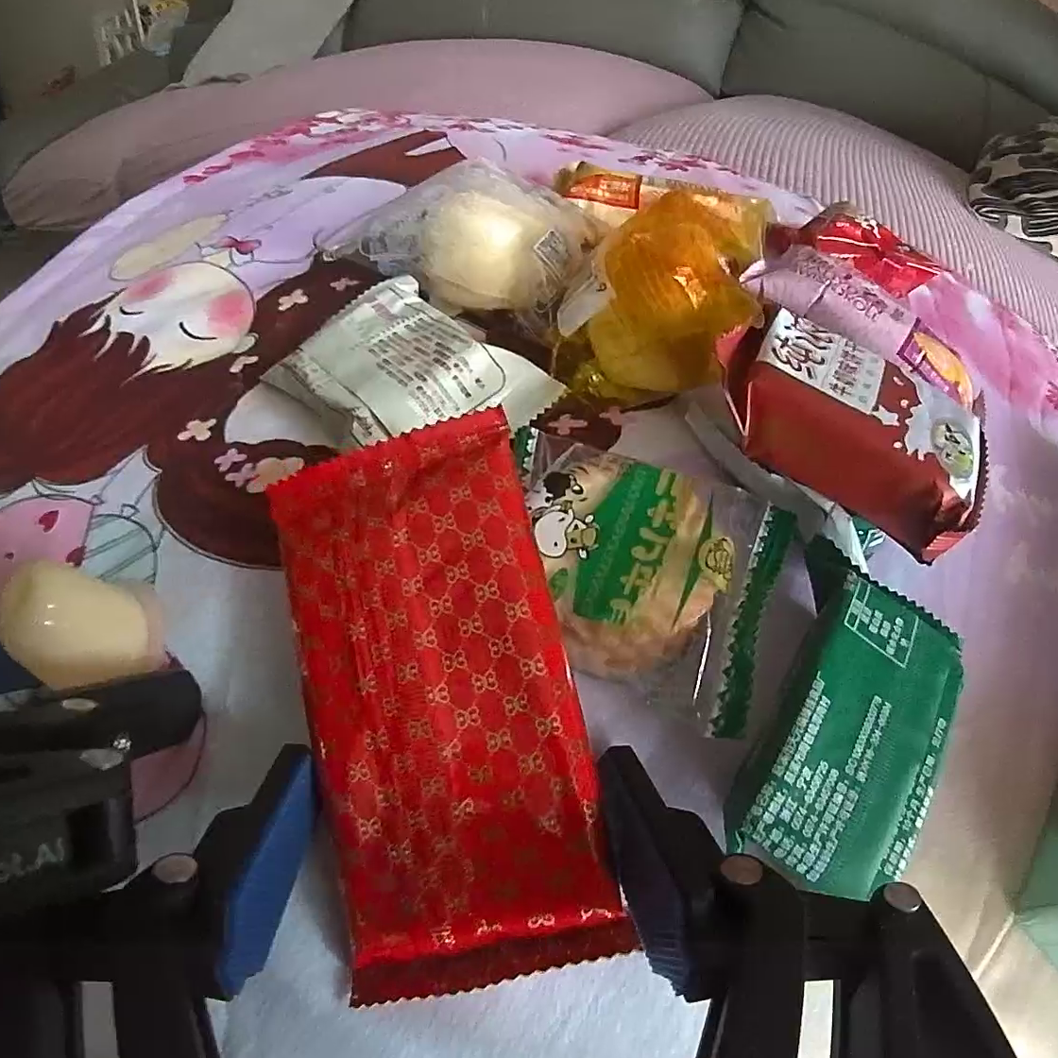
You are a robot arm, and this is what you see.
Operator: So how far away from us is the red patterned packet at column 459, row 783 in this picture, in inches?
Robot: Depth: 4.1 inches.
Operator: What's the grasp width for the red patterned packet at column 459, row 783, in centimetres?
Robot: I'd say 5.1 centimetres.
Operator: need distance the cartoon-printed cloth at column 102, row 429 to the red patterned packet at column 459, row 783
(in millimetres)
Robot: roughly 187 millimetres
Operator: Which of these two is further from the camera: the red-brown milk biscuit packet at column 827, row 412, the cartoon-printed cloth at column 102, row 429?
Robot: It's the cartoon-printed cloth.
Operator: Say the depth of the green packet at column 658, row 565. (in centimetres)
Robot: It's roughly 12.0 centimetres from the lens.
